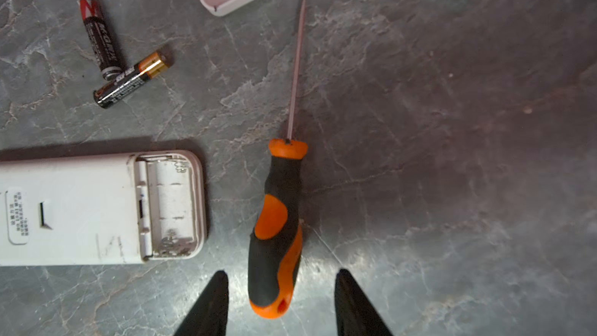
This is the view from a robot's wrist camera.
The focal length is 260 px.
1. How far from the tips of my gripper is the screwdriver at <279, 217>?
2.9cm
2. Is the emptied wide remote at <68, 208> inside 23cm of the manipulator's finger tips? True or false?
True
